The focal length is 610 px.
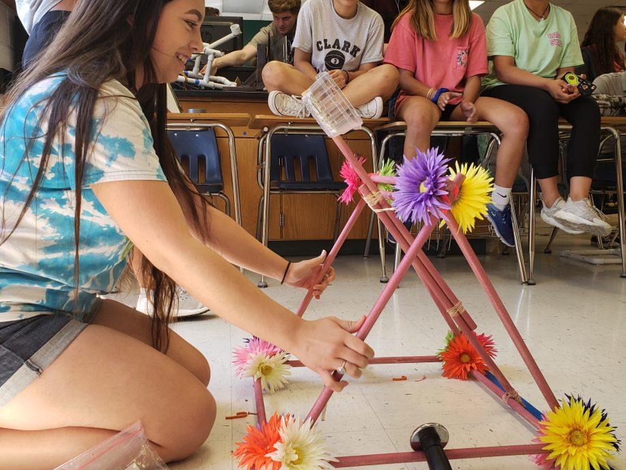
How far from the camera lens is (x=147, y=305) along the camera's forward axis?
74.4 inches

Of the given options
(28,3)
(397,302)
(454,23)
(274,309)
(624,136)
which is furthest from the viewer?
(624,136)

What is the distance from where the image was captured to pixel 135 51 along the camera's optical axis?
953mm

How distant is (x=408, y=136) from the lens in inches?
101

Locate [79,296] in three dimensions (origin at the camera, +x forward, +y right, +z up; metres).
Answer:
(1.08, -0.41, -0.11)

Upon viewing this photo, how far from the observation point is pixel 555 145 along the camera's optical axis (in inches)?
99.6

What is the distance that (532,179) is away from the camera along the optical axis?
8.58ft

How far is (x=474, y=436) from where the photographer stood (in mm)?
1153

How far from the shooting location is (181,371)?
104 cm

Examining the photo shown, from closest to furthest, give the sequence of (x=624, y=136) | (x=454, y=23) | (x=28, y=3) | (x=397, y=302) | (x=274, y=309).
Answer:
(x=274, y=309)
(x=28, y=3)
(x=397, y=302)
(x=454, y=23)
(x=624, y=136)

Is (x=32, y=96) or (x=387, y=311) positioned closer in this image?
(x=32, y=96)

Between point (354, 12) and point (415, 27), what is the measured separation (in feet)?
1.03

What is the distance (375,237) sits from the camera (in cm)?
367

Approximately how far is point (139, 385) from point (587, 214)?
1988mm

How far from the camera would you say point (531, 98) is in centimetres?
258

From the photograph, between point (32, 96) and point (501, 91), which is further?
point (501, 91)

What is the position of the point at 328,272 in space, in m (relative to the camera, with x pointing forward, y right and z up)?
(1.26, 0.03, -0.08)

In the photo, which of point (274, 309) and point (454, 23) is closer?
point (274, 309)

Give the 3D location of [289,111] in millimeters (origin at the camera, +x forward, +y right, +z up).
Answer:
(2597, -100, 521)

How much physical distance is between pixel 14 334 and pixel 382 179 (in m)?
0.63

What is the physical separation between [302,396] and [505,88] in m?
1.88

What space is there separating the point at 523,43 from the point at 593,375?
1.82 m

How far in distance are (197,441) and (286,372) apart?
1.32 ft
